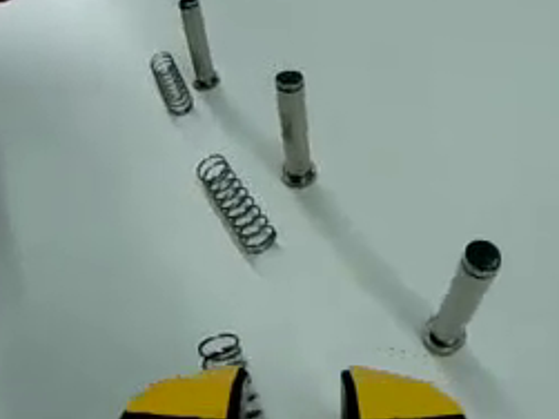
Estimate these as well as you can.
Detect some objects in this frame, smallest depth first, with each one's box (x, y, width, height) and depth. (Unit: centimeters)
- metal pin: [423, 241, 78, 113]; 12.1 cm
- metal spring: [196, 154, 80, 100]; 20.4 cm
- metal pin: [276, 71, 40, 118]; 21.6 cm
- metal spring: [149, 51, 45, 65]; 26.8 cm

